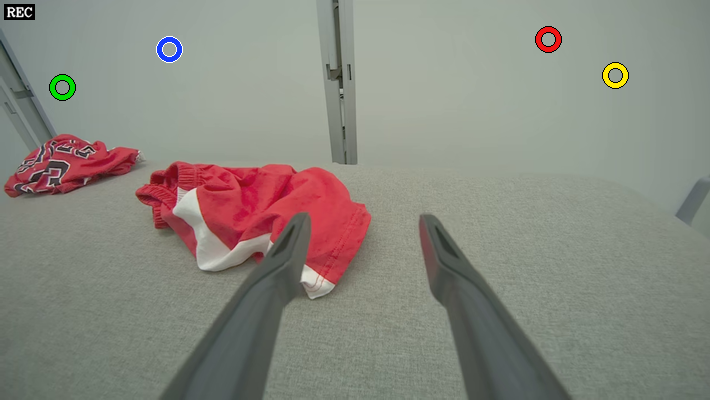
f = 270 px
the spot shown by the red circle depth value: 0.587 m
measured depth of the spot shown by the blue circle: 0.705 m
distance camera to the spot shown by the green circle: 0.796 m
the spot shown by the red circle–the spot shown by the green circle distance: 1.343 m
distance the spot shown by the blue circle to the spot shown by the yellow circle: 1.087 m
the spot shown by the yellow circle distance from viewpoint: 0.597 m
